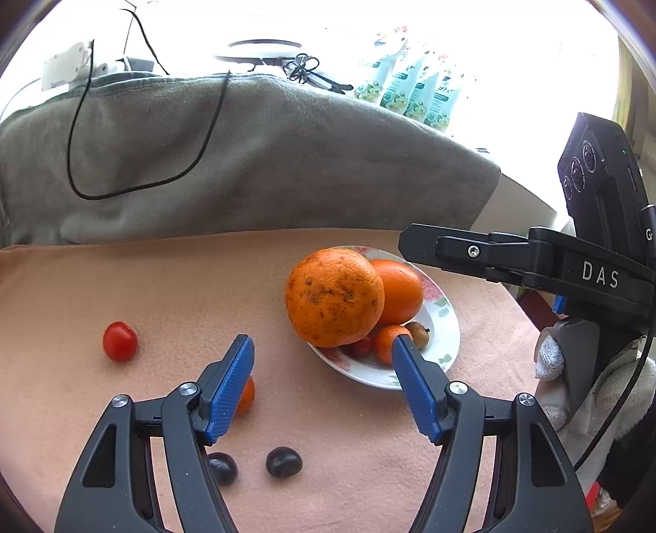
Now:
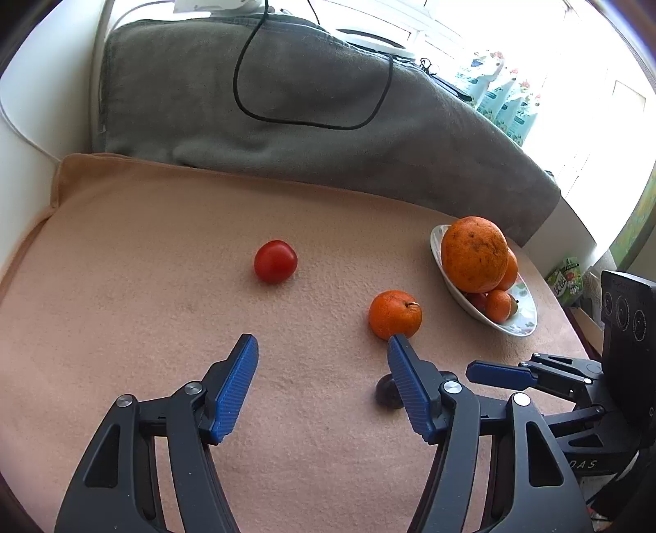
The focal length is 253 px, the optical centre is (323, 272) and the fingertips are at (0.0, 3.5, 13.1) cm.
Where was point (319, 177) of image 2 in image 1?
[174, 231]
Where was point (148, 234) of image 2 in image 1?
[42, 322]
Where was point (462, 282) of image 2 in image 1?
[310, 340]
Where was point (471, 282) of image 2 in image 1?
[319, 341]
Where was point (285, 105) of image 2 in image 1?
[122, 169]
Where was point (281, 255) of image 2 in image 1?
[118, 336]
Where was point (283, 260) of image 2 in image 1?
[120, 341]
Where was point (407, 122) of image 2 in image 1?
[250, 144]
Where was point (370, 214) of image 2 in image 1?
[237, 256]
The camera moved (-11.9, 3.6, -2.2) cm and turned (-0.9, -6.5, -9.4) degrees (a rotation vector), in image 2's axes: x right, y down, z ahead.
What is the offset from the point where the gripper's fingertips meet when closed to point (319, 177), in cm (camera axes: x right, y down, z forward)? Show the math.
Match in image 1: (174, 231)
Lens distortion: too large to triangulate
Estimated depth ≈ 27.7 cm
Right of the camera ≈ -0.5 cm
Down from the camera ≈ -11.0 cm
From the fingertips = (right, down, depth) − fingertips = (-0.5, -11.0, 27.7) − (0.0, 3.5, 13.1) = (-0.5, -14.5, 14.6) cm
If I closed now, would that point be between the fingertips? no
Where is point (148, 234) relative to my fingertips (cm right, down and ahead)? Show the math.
Match in image 1: (42, 322)
Lens distortion: too large to triangulate
Estimated depth ≈ 17.7 cm
Right of the camera ≈ -15.1 cm
Down from the camera ≈ -3.3 cm
From the fingertips = (right, down, depth) − fingertips = (-15.1, -3.3, 17.7) − (0.0, 3.5, 13.1) = (-15.1, -6.8, 4.6) cm
If I closed now, would that point be between the fingertips? no
